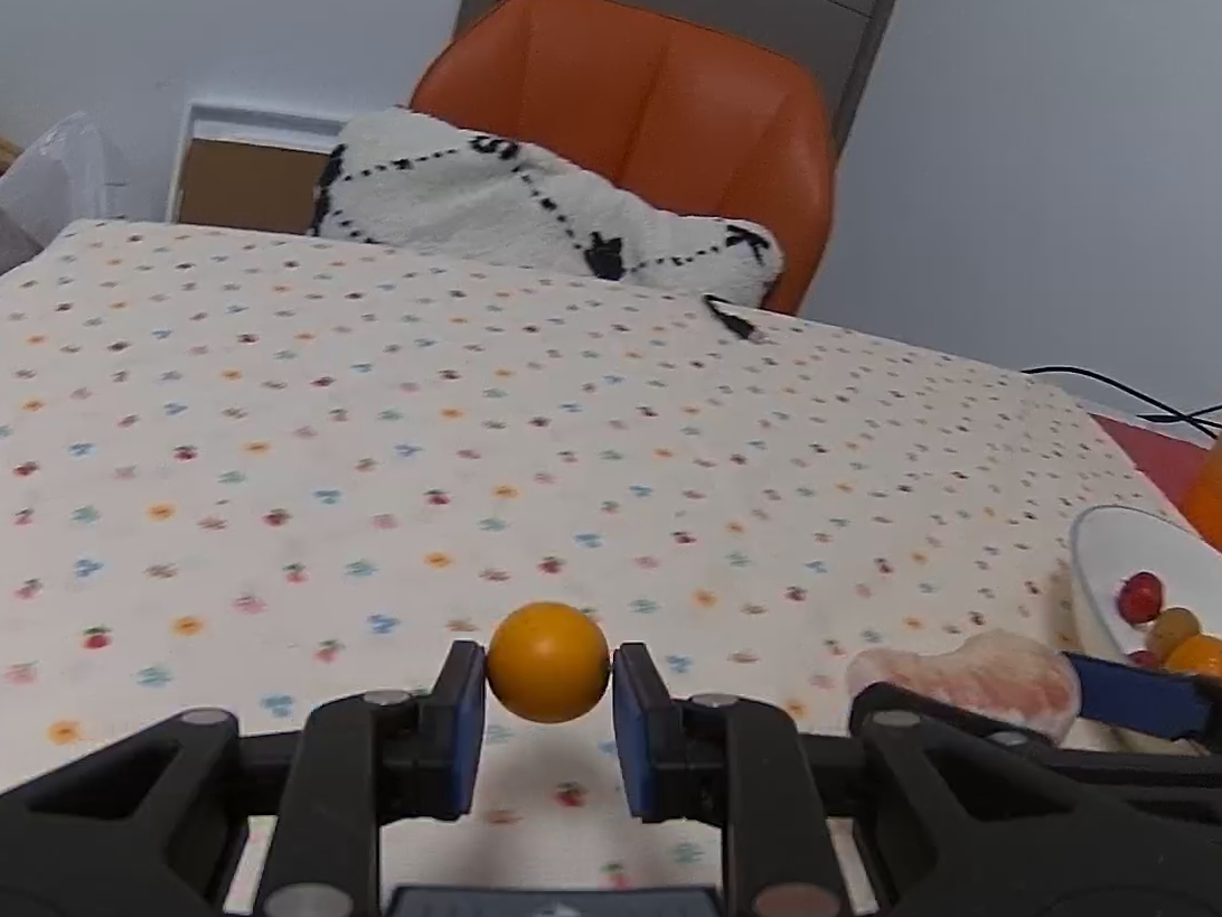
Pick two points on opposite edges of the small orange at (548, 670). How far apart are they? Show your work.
Physical size ≈ 2.3 cm
Edges: (548, 602), (548, 722)
Size in the image = 722 - 602 = 120 px
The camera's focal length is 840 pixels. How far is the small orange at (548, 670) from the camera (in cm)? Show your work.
Distance = focal length * physical size / size in the image = 840 * 2.3 / 120 = 16.1 cm
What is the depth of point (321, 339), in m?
0.349
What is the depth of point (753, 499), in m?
0.333
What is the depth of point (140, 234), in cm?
39.4
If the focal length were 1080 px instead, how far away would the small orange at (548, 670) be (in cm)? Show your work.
Distance = focal length * physical size / size in the image = 1080 * 2.3 / 120 = 20.7 cm
